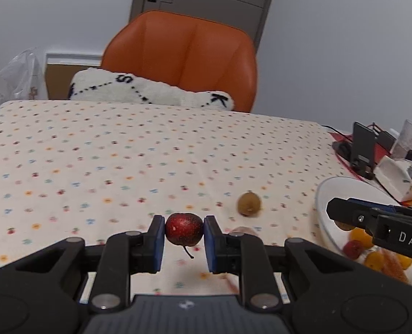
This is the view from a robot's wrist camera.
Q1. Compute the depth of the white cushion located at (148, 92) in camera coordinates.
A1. 721 millimeters.

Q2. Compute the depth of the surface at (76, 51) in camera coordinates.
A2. 1405 millimeters.

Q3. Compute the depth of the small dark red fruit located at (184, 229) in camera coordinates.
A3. 143 millimeters.

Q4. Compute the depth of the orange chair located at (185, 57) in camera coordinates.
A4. 805 millimeters.

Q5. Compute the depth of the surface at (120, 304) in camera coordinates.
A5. 59 millimeters.

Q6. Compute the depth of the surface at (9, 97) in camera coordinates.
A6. 1212 millimeters.

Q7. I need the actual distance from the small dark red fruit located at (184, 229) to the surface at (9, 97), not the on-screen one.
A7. 1592 millimeters.

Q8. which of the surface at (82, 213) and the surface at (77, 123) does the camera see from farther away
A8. The surface at (77, 123).

